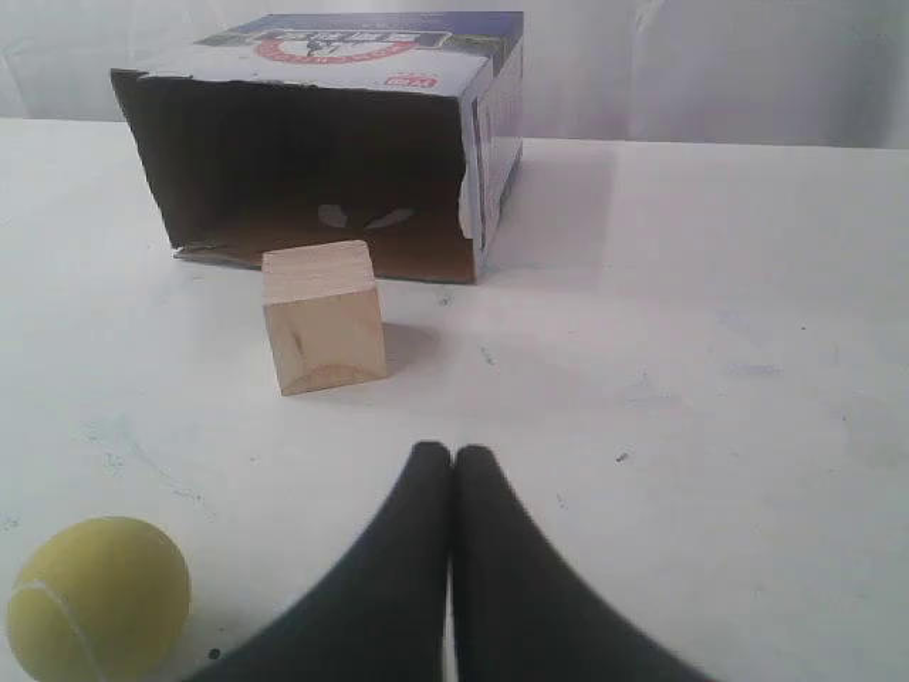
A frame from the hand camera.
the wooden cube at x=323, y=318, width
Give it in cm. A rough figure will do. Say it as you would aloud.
six centimetres

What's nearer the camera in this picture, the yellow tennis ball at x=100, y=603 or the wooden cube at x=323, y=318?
the yellow tennis ball

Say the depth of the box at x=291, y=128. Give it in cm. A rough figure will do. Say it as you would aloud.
sixty-three centimetres

